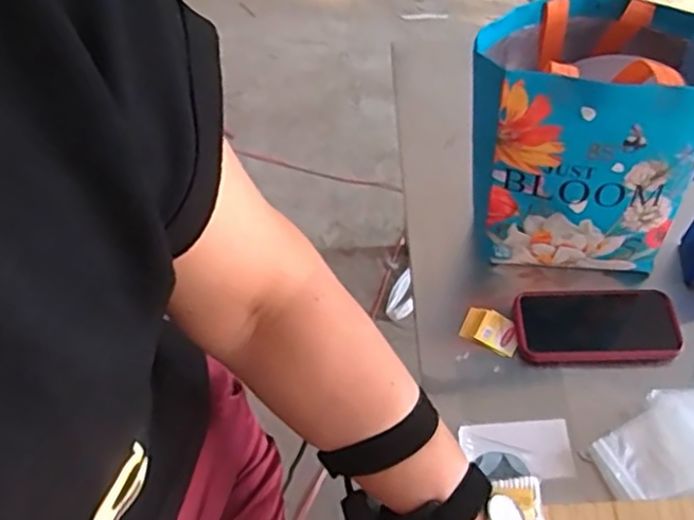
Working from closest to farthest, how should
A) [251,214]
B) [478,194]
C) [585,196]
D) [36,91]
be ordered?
[36,91] → [251,214] → [585,196] → [478,194]

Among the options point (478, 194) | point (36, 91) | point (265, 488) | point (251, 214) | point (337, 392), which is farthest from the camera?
point (478, 194)

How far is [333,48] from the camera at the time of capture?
73.53 inches

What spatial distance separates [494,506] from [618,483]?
251mm

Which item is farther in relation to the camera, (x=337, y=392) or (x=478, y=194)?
(x=478, y=194)

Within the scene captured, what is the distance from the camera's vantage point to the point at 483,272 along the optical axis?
779mm

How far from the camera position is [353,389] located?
37.8 centimetres

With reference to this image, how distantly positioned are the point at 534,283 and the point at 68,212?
606 mm

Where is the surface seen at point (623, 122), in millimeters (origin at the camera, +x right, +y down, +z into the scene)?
(250, -125, 576)

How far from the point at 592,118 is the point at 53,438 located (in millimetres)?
510

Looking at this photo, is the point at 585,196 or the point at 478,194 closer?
the point at 585,196

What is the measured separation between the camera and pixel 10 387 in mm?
212

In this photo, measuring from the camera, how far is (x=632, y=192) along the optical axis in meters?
0.63

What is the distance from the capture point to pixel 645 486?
0.57 meters

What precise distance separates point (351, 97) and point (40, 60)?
5.124ft

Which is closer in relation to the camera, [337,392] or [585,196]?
[337,392]

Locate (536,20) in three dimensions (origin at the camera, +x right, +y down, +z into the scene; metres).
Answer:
(0.196, -0.247, 0.670)

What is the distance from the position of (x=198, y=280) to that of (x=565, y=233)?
46.9cm

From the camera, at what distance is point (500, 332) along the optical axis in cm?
68.5

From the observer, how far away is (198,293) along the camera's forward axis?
345 mm

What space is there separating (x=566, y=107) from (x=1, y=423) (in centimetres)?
51.4

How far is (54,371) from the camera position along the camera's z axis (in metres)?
0.23

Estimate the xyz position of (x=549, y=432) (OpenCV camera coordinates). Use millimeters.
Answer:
(196, 167, 615)
